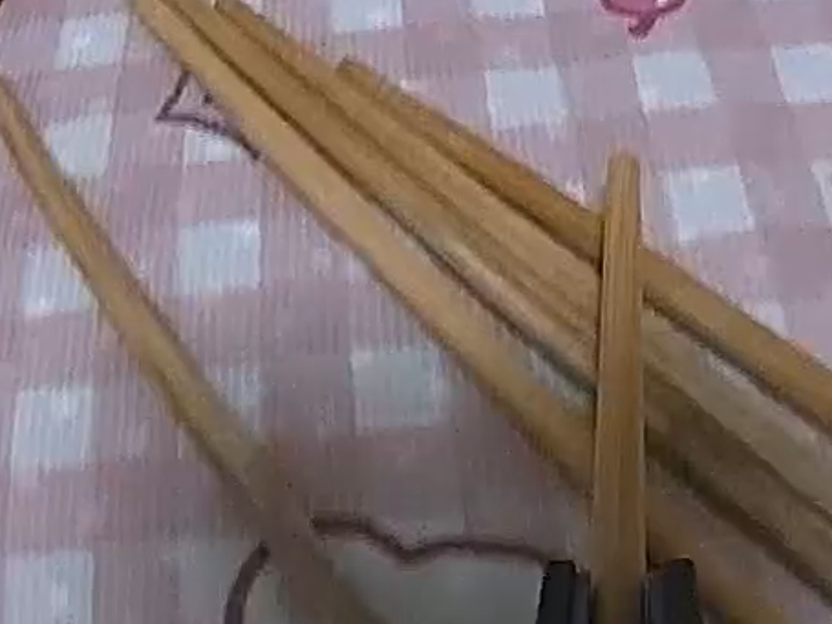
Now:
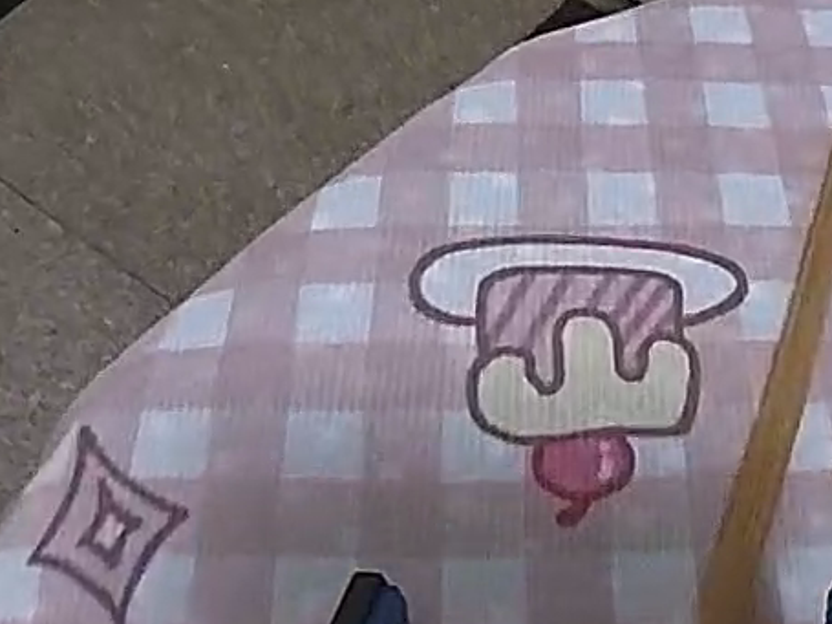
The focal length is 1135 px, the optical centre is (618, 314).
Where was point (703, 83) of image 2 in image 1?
out of view
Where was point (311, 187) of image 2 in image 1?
hidden
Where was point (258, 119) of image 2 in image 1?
hidden
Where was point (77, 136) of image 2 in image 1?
out of view
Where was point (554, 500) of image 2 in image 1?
out of view
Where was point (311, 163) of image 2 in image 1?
hidden
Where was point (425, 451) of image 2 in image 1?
out of view
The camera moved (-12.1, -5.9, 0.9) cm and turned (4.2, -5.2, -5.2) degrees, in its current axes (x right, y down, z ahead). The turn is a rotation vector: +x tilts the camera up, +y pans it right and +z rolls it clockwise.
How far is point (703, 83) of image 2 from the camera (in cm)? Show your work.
In image 1: out of view, so can't triangulate
Depth by eye ≈ 21.7 cm
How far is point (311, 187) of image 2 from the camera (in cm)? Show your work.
In image 1: hidden, so can't triangulate
Depth by eye ≈ 110.8 cm
